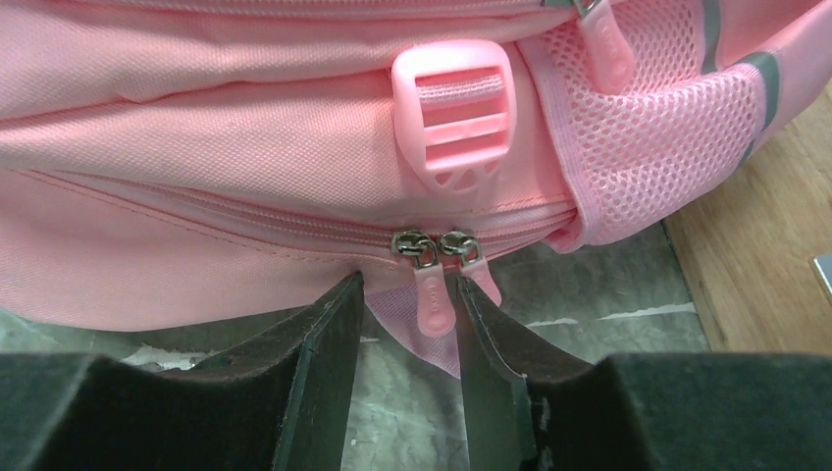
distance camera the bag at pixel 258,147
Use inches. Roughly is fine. 4 inches
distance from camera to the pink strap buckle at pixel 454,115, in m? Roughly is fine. 0.11 metres
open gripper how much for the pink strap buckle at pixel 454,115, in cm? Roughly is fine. 3 centimetres
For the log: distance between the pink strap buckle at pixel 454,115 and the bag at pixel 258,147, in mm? 51 millimetres
